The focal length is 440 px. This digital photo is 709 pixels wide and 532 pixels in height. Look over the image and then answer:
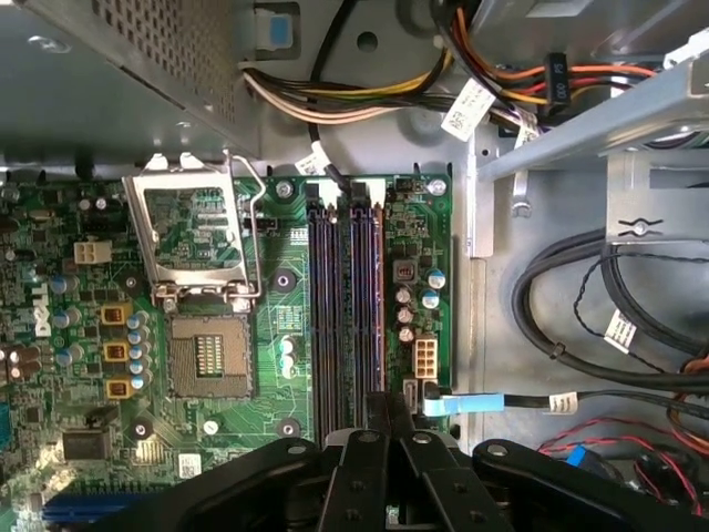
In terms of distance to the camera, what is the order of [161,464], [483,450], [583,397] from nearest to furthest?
[483,450] → [583,397] → [161,464]

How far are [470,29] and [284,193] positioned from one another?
104 millimetres

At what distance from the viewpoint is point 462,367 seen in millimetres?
226

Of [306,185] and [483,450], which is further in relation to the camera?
[306,185]

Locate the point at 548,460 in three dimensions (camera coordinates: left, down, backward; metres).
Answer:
(-0.045, 0.044, -0.101)

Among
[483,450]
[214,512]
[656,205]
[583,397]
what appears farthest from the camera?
[583,397]

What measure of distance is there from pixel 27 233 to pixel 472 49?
221 millimetres

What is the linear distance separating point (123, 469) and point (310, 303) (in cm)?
13.3

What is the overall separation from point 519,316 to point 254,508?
0.17 metres

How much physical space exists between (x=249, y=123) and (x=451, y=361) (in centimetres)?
14.9

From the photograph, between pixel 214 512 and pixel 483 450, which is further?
pixel 483 450

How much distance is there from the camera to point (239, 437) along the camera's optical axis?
0.22 meters

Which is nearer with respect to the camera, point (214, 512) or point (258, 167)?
point (214, 512)

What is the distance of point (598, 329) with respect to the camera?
0.735 ft

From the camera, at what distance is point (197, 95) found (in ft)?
0.45

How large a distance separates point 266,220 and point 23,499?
196 millimetres

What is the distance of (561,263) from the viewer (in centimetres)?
21.2

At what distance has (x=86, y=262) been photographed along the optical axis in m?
0.20

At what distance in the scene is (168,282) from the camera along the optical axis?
209 millimetres

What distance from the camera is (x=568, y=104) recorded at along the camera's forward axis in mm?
177

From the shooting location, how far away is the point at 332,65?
0.695ft

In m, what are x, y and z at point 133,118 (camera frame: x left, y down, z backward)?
(0.067, -0.046, -0.131)

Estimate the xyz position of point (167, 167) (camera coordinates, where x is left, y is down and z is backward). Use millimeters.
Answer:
(79, -43, -183)
